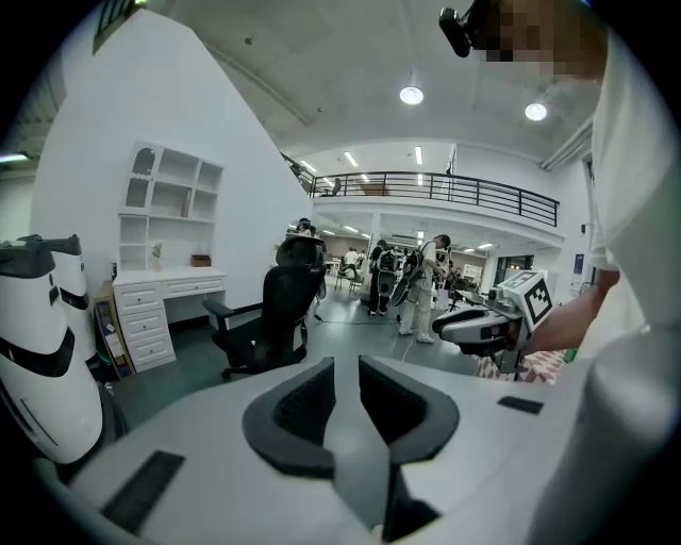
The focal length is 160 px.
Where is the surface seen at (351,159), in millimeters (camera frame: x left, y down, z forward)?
(-418, -5239, 6445)

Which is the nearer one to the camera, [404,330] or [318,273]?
[318,273]

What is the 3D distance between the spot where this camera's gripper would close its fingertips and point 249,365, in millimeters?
951

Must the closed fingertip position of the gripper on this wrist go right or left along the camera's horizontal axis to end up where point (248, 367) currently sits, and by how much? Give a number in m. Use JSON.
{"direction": "left", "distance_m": 0.544}

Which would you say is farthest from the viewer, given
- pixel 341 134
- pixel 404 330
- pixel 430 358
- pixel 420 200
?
pixel 341 134

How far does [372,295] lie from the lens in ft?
10.403

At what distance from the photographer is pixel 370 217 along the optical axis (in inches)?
206.38

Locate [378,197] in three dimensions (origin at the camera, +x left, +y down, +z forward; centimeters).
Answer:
(-106.3, -226.7, 446.8)

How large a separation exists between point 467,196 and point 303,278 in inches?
198.36

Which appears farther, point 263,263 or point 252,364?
point 263,263

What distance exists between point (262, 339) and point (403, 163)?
789.6 cm

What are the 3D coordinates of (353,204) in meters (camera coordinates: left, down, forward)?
(-0.357, -2.177, 4.858)

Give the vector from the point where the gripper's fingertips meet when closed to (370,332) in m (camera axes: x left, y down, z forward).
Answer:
(-0.431, 0.867, 2.281)

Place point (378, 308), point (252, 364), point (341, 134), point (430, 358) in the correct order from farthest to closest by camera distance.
point (341, 134) → point (378, 308) → point (430, 358) → point (252, 364)

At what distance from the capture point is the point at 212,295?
5.159 ft

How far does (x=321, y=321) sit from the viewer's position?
8.230 ft

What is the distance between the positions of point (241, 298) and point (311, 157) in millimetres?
7221

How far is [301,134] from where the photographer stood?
525.3 centimetres

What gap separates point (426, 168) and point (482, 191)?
345.4cm

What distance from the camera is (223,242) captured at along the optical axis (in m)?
1.707

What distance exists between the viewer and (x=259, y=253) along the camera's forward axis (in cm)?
235.0

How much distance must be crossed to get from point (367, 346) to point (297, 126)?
305.94 inches

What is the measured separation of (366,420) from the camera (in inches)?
36.11

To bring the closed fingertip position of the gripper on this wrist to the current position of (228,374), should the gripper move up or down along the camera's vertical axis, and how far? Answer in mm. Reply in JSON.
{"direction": "down", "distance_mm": 750}

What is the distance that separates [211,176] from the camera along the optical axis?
1.379 m

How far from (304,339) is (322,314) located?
1.773 m

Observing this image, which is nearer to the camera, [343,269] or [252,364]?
[252,364]
